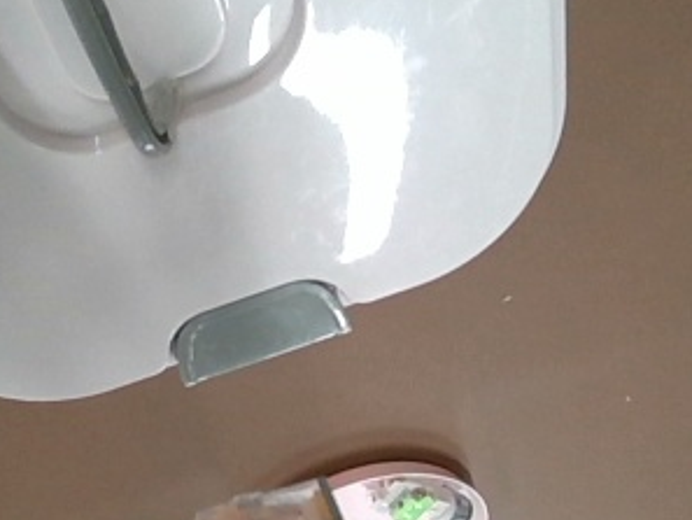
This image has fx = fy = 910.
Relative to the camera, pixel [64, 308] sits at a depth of 11.5 inches.
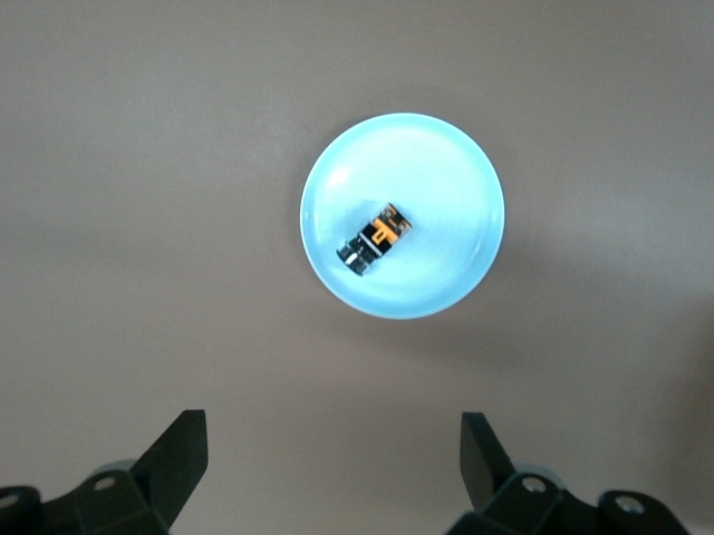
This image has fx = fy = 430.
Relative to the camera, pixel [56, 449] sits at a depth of 17.9 inches.
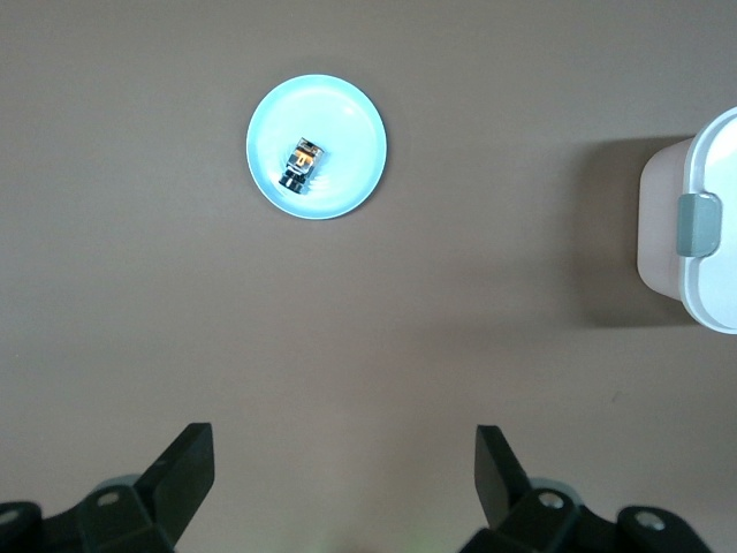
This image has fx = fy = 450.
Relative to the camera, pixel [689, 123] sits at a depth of 23.2 inches.
